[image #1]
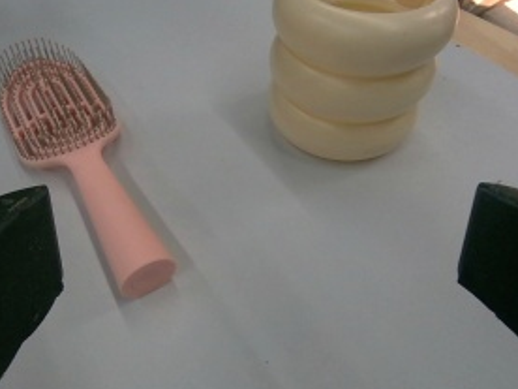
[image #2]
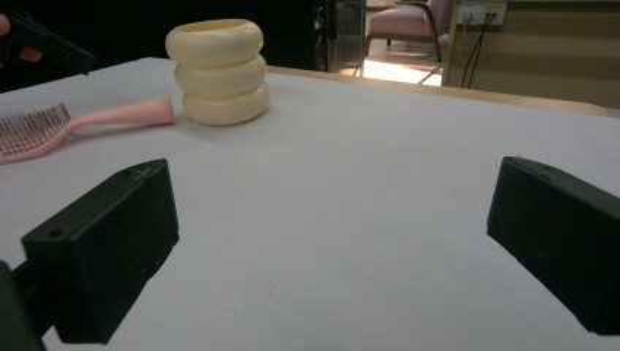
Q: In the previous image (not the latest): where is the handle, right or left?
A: left
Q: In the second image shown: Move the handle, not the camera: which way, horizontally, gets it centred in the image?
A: right
